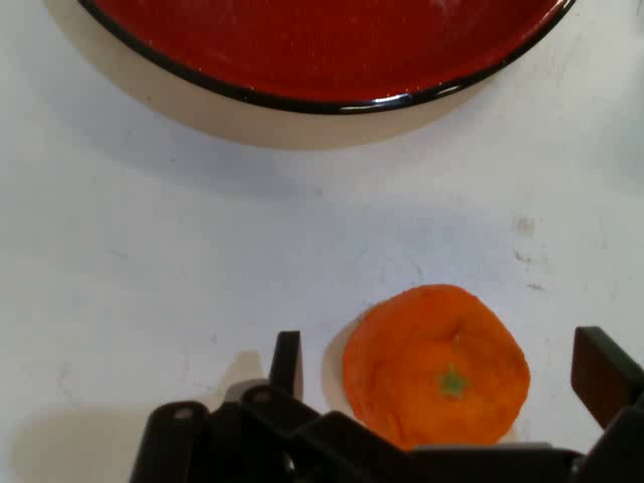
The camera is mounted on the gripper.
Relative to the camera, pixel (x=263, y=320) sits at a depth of 9.5 inches.
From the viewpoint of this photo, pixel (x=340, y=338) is 9.6 inches away.
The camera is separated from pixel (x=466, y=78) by 9.3 inches.
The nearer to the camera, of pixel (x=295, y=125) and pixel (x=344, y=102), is pixel (x=344, y=102).
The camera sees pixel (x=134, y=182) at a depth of 9.9 inches.
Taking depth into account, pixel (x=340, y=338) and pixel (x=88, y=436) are 4.0 inches apart.
